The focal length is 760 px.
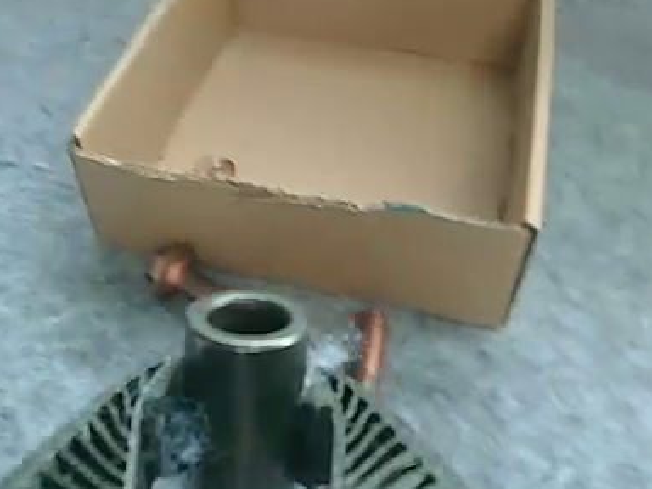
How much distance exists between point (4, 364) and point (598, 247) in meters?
0.22

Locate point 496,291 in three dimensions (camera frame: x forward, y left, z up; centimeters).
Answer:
(25.2, -5.5, -1.5)

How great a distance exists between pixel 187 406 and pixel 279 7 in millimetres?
289

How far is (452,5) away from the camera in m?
0.34

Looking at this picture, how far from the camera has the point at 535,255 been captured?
28.9 centimetres

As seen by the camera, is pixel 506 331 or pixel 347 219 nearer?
pixel 347 219

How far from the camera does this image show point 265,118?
33.5 centimetres

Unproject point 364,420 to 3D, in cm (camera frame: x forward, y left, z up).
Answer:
(10.8, -0.5, -2.5)

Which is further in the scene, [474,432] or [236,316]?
[474,432]

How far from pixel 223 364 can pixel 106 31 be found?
0.32 metres

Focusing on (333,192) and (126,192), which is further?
(333,192)

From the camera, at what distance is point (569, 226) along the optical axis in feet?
0.98

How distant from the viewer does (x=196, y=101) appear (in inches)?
13.44

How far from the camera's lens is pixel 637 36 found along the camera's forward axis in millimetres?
388

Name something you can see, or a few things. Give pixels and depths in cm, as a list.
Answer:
- sleeve (241, 420): 10.8 cm

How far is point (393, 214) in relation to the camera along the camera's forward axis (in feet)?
0.77

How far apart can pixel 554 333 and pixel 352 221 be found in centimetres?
8.2

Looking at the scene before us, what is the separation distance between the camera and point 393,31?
0.36 meters
